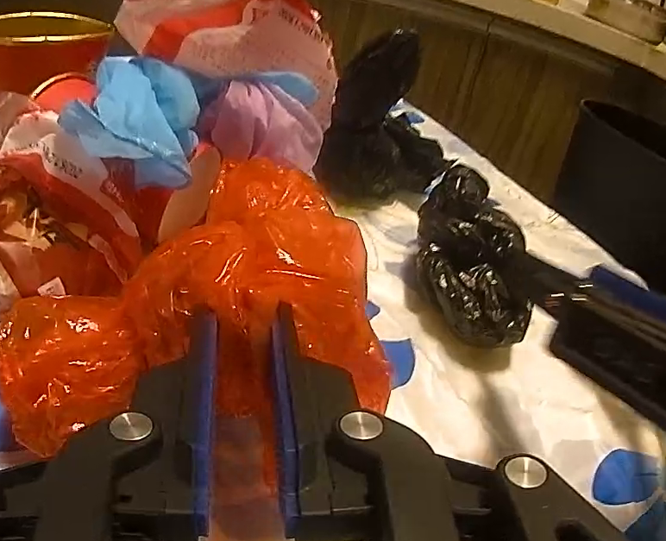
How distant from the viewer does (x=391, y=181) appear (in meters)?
0.32

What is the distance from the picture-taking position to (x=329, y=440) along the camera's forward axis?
0.08 meters

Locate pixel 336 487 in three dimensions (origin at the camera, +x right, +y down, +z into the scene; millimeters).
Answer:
(1, 31, 72)

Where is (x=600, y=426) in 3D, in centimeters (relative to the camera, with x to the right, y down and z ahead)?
(12.9, 7.7, 22.5)

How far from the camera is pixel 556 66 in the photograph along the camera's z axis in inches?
36.68

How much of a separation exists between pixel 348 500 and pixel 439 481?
0.01m

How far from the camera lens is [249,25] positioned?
0.727 ft

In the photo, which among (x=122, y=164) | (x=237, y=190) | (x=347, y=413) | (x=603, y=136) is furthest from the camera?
(x=603, y=136)

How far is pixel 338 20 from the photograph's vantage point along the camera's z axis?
917 millimetres

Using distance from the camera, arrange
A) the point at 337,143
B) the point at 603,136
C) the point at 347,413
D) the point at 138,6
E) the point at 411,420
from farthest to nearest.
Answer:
the point at 603,136
the point at 337,143
the point at 138,6
the point at 411,420
the point at 347,413

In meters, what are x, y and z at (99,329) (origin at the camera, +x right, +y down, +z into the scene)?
(-0.059, 0.016, 0.128)

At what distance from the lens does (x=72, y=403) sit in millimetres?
117

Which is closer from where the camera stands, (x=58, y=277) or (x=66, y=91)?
(x=58, y=277)

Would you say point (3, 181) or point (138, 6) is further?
point (138, 6)

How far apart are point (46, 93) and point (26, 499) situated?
20.3 centimetres

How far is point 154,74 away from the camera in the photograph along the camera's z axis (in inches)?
8.26

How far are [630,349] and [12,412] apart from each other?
16.4cm

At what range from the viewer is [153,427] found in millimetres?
75

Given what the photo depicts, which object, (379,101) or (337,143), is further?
(337,143)

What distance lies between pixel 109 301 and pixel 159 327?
0.073 ft

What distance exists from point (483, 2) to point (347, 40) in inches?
10.74

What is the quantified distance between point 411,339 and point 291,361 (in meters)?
0.15

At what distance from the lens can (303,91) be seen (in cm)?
23.6
